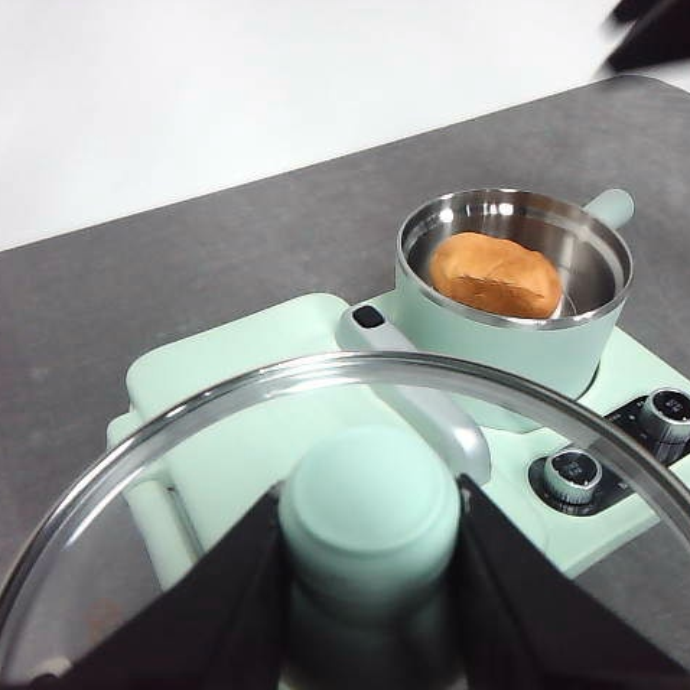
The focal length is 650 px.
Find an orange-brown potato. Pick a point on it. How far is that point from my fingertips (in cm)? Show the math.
Where the fingertips would meet: at (375, 502), depth ≈ 12.3 cm
Orange-brown potato: at (497, 276), depth ≈ 43.8 cm
Ahead = object depth − fingertip depth = 43.8 − 12.3 = 31.5 cm
Right of the fingertips ≈ 8.4 cm
Down from the fingertips ≈ -7.5 cm
Distance = √(ahead² + right² + down²) = √(31.5² + 8.4² + (-7.5)²) = 33.5 cm
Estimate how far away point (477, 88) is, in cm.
88.6
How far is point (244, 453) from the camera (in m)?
0.384
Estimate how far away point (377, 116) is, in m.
0.826
